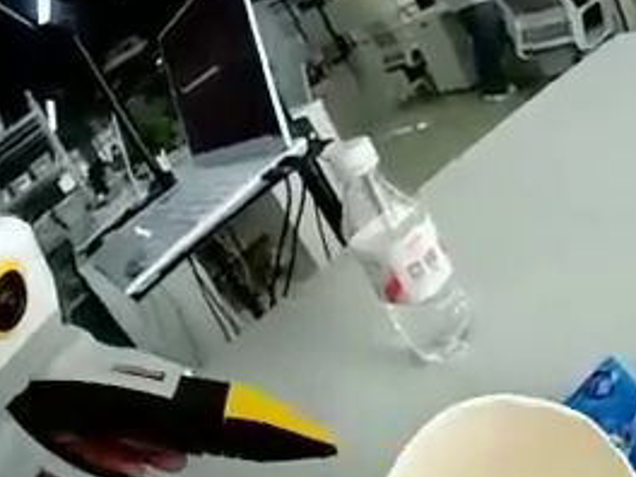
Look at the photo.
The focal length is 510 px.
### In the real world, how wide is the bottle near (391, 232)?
0.054 meters

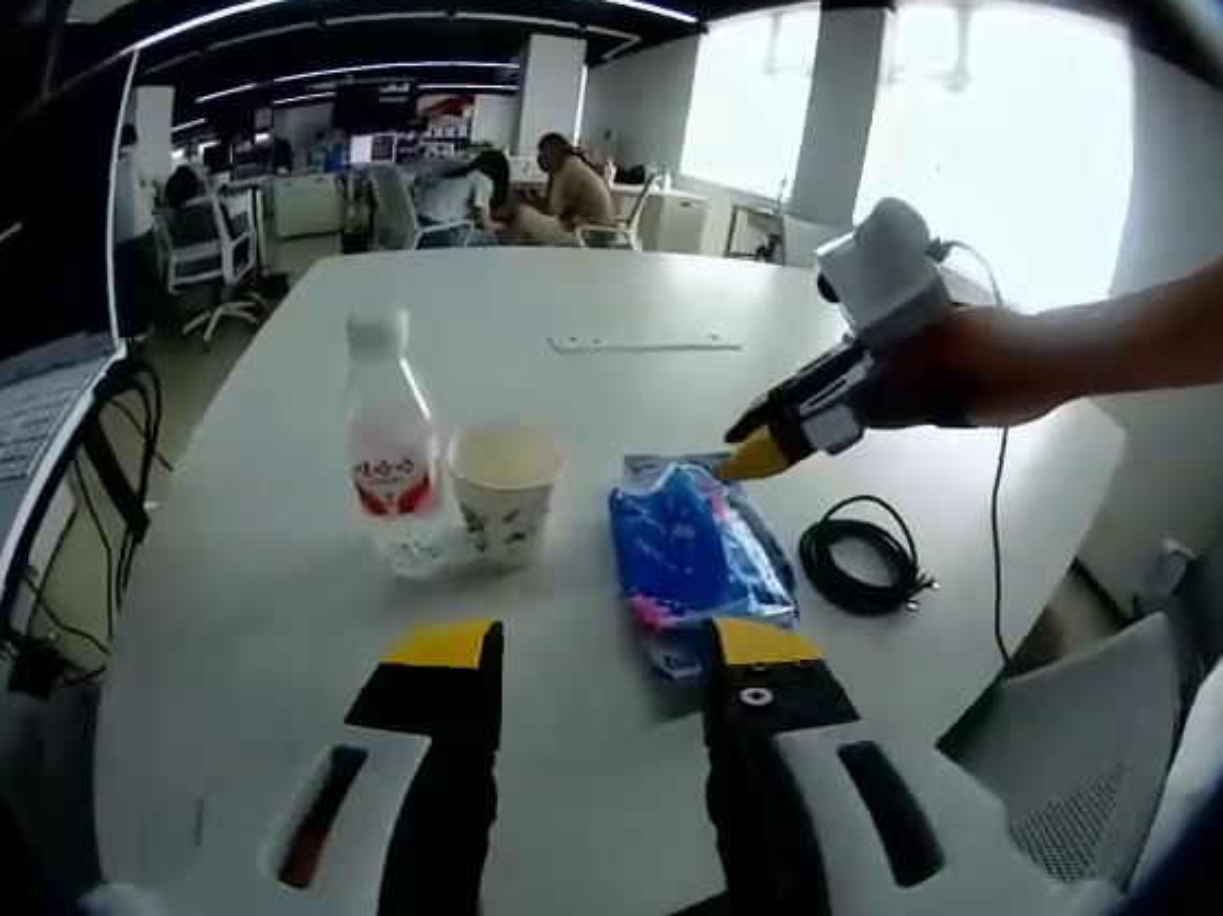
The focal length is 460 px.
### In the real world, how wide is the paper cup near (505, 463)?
0.061 meters

